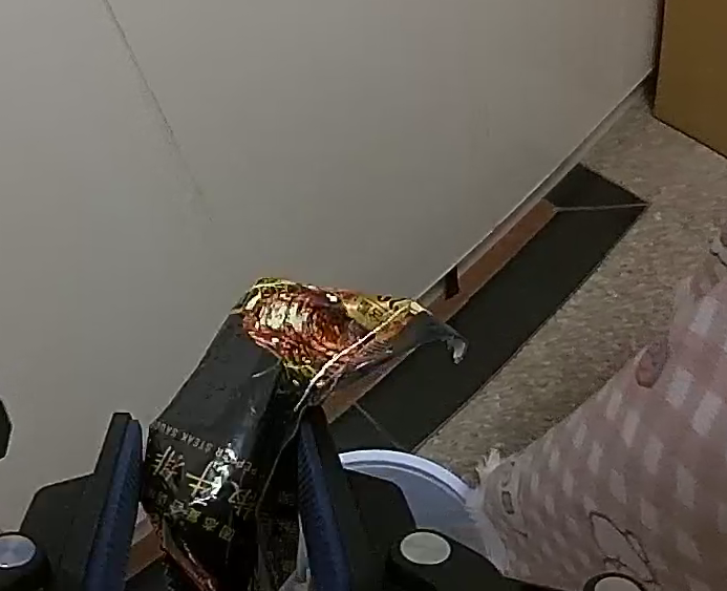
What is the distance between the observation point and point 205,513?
104 millimetres

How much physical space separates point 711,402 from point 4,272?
1.543ft

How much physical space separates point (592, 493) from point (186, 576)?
19.7 cm

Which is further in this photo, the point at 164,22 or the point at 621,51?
the point at 621,51

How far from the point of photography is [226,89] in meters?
0.500

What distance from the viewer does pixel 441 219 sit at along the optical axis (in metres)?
0.846

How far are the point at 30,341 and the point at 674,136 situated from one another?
1.122m

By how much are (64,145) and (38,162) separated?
0.076 feet

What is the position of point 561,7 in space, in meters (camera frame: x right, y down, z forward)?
(0.282, -0.372, 0.781)

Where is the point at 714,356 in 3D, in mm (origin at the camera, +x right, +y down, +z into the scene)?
(108, 19, 175)

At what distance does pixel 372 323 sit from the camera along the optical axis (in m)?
0.125

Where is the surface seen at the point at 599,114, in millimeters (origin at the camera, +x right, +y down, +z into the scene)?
(415, -296, 1029)

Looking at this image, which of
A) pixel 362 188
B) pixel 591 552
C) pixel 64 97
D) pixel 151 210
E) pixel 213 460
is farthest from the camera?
pixel 362 188

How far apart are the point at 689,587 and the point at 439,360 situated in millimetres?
758

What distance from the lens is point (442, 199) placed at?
817 mm

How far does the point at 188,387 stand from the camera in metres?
0.119

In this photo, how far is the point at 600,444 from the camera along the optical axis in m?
0.247

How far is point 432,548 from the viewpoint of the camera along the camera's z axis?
0.271 feet

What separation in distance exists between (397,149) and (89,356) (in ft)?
1.278

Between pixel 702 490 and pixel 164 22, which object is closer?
pixel 702 490

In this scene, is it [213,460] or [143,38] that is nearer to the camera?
[213,460]

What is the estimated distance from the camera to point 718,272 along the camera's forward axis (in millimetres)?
356

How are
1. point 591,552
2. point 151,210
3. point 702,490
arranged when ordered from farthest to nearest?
1. point 151,210
2. point 591,552
3. point 702,490
